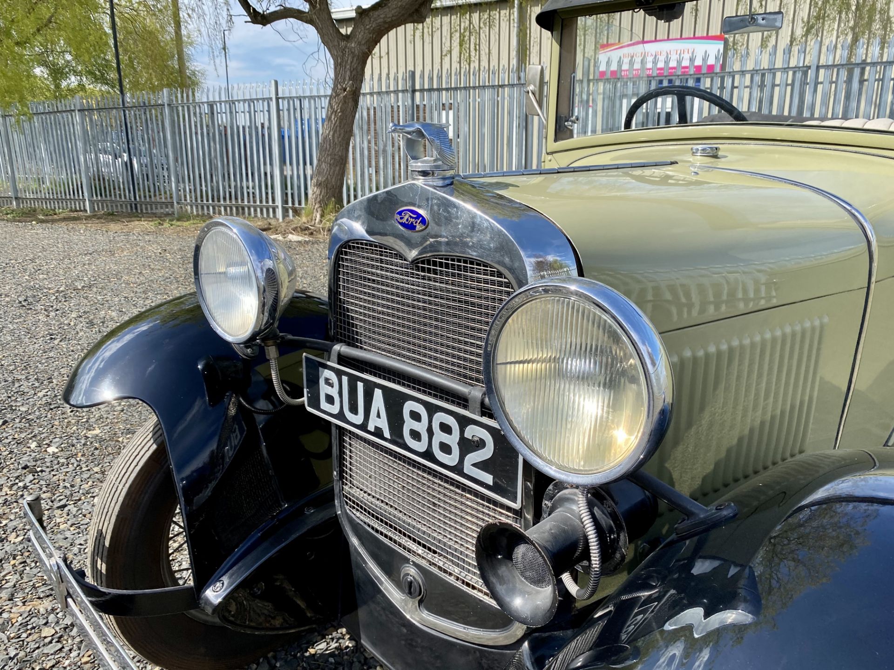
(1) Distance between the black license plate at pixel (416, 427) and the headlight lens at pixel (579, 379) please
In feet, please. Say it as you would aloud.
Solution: One foot.
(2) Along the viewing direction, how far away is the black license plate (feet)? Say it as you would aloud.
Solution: Four feet.
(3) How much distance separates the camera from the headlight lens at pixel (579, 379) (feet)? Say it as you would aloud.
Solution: Three feet.
